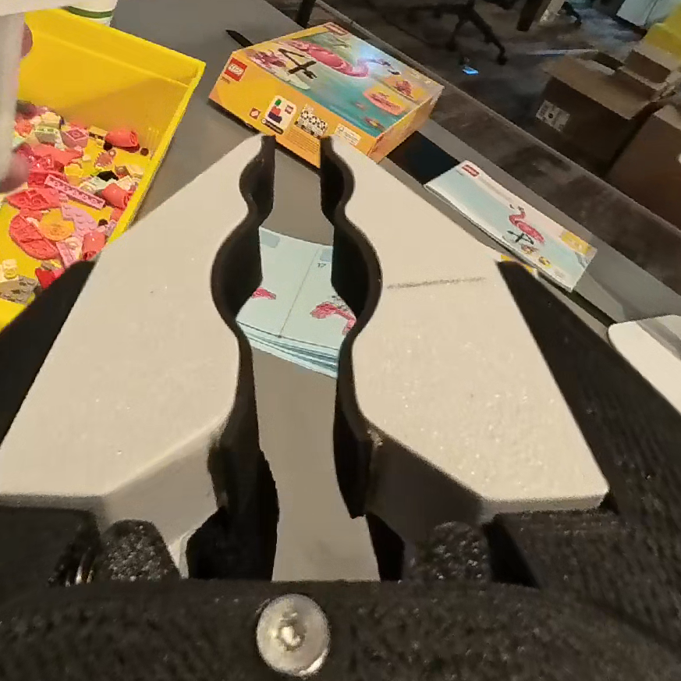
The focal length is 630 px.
The point at (490, 13) has a depth from the camera of 4.298 m.
The distance between the camera and the point at (198, 22) comes out to 0.804 m.
The point at (190, 121) sits 0.631 m from the camera.
Looking through the camera, the point at (306, 533) is about 0.394 m away.
The point at (483, 657) appears at a camera distance of 0.056 m.
Looking through the camera, the point at (387, 563) is about 0.403 m away.
The camera is separated from the point at (490, 544) by 0.069 m.
